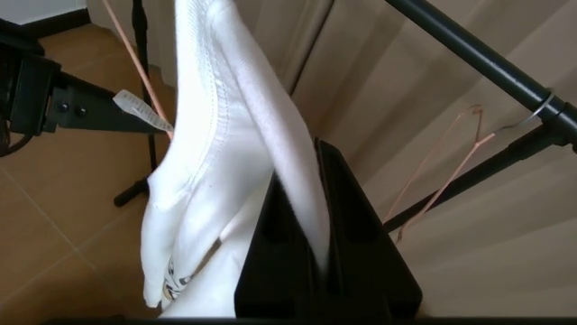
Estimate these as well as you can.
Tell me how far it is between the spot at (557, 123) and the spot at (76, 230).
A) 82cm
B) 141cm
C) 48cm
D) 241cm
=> B
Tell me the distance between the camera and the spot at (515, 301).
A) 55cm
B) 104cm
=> B
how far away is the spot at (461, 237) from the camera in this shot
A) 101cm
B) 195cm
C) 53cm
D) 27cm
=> A
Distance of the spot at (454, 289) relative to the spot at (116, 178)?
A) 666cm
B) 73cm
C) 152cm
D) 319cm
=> C
